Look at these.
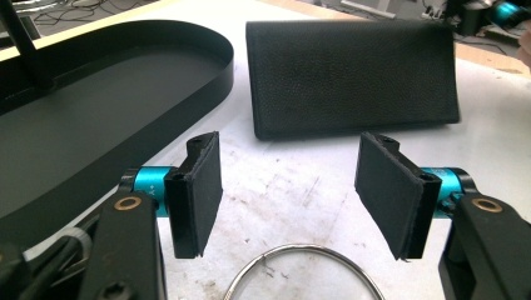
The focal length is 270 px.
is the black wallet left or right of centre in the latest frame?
right
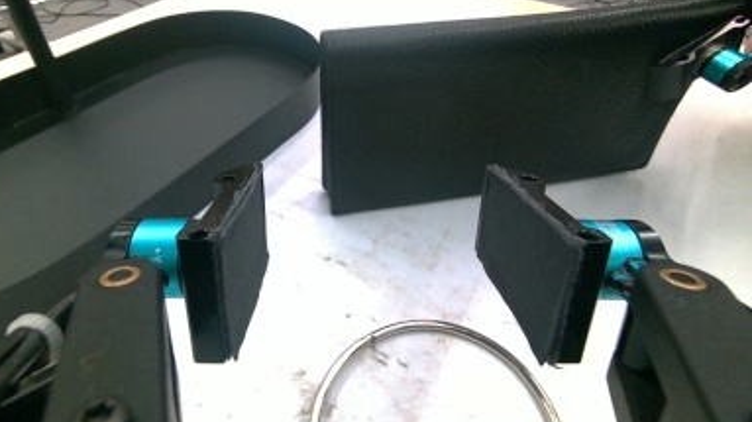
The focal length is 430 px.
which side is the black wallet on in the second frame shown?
right
